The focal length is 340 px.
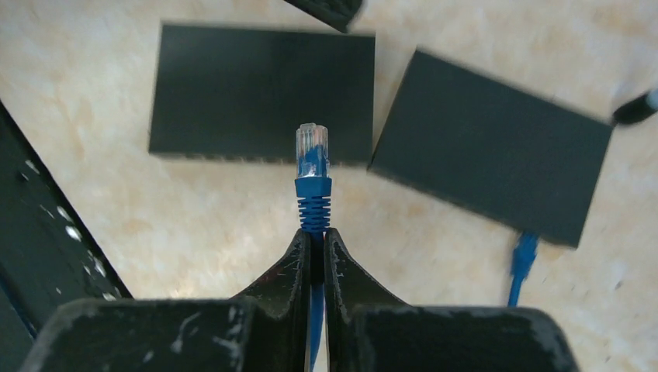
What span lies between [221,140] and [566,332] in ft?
0.970

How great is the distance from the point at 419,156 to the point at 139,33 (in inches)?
9.57

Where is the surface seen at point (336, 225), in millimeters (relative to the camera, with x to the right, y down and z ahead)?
(5, 29, 257)

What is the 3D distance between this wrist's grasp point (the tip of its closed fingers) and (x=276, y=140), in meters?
0.109

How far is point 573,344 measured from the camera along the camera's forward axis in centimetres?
25.2

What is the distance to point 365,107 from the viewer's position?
0.796 ft

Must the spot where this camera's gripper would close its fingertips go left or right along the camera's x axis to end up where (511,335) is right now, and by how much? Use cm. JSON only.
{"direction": "right", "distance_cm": 2.1}

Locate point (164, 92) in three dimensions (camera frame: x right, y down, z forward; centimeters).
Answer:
(-11.9, -6.9, 23.9)

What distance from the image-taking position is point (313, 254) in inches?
4.64

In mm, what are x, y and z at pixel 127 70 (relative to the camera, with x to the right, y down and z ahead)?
(-161, -94, 265)

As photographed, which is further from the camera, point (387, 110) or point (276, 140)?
point (387, 110)

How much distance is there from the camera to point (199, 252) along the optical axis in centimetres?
25.2

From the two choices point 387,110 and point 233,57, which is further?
point 387,110

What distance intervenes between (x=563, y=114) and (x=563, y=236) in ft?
0.298

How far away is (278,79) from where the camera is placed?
0.796 feet

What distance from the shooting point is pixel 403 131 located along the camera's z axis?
24.2 cm

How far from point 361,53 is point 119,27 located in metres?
0.197

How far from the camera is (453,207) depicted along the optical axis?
0.261 m

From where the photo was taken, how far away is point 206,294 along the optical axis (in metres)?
0.248

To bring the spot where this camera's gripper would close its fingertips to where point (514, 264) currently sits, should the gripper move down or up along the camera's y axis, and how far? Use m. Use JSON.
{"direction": "down", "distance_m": 0.037}

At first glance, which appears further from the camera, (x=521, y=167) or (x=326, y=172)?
(x=521, y=167)

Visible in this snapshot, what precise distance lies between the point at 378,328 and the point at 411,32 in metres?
0.290

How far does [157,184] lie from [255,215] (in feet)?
0.260

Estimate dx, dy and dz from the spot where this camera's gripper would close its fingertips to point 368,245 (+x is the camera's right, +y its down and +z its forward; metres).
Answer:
(0.034, 0.023, 0.107)

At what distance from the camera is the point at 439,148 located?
9.49 inches
